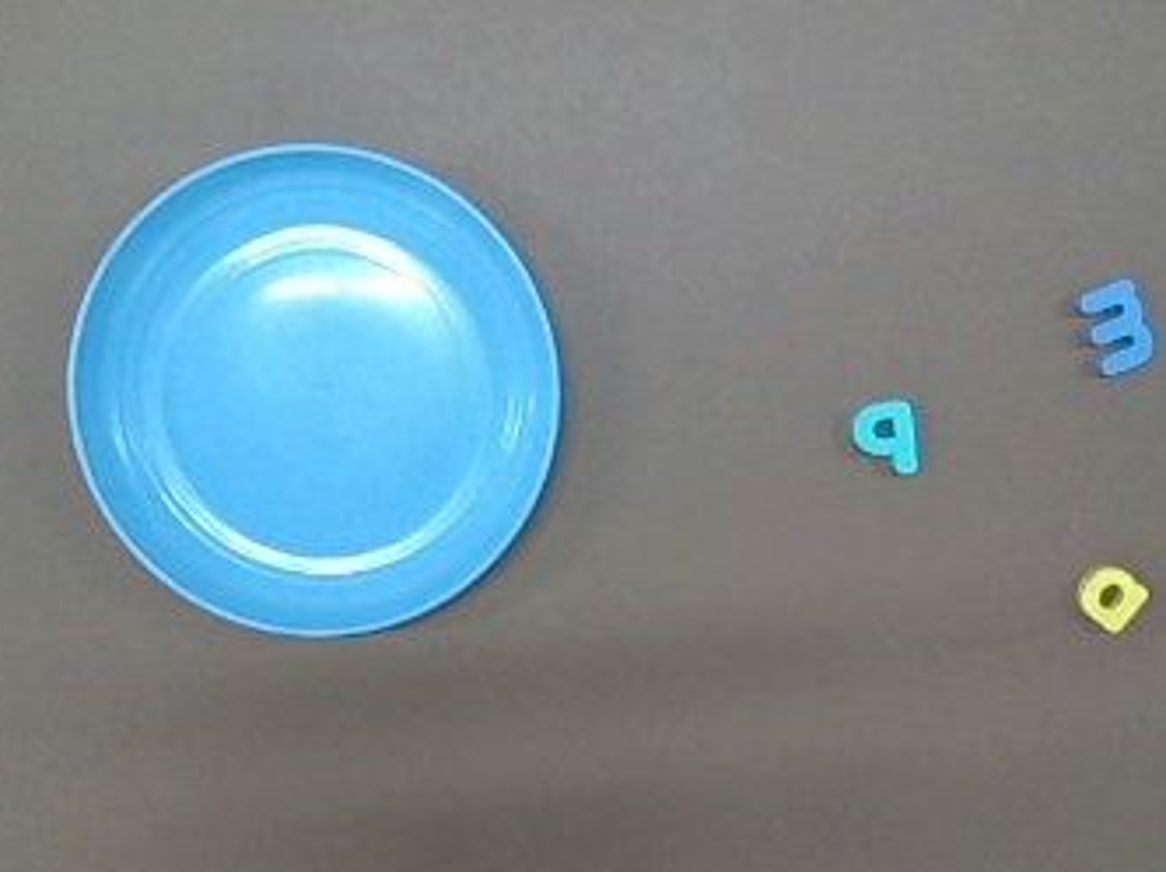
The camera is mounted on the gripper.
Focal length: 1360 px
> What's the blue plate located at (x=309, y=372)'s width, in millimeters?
195 mm
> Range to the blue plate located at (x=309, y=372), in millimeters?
559 mm
